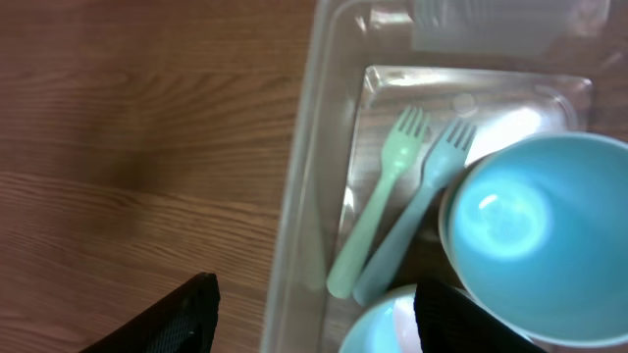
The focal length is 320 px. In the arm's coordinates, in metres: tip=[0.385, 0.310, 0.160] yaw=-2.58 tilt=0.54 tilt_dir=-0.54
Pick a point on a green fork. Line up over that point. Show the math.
Green fork: at (404, 140)
Going straight down, the gripper lands at: (366, 227)
Gap right in the image ≈ 0.030 m
Gap up in the image ≈ 0.070 m
Image right, in the arm's axes = (cos(yaw), sin(yaw)) = (cos(-2.58), sin(-2.58)) = (-0.846, -0.533)
Image up, in the arm's axes = (-sin(yaw), cos(yaw)) = (0.533, -0.846)
Move = gap right × image right + gap up × image up = 0.030 × (-0.846, -0.533) + 0.070 × (0.533, -0.846) = (0.012, -0.075) m
New position = tip + move = (0.385, 0.310) + (0.012, -0.075) = (0.397, 0.235) m
Length of the move = √(0.012² + (-0.075)²) = 0.076 m
Lined up before moving (within 0.02 m)? 0.076 ≥ 0.02, so no
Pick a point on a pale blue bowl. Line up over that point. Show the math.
Pale blue bowl: at (540, 215)
Going straight down, the gripper lands at: (366, 227)
Gap right in the image ≈ 0.102 m
Gap up in the image ≈ 0.017 m
Image right, in the arm's axes = (cos(yaw), sin(yaw)) = (cos(-2.58), sin(-2.58)) = (-0.846, -0.533)
Image up, in the arm's axes = (-sin(yaw), cos(yaw)) = (0.533, -0.846)
Move = gap right × image right + gap up × image up = 0.102 × (-0.846, -0.533) + 0.017 × (0.533, -0.846) = (-0.077, -0.069) m
New position = tip + move = (0.385, 0.310) + (-0.077, -0.069) = (0.308, 0.241) m
Length of the move = √((-0.077)² + (-0.069)²) = 0.103 m
Lined up before moving (within 0.02 m)? 0.103 ≥ 0.02, so no
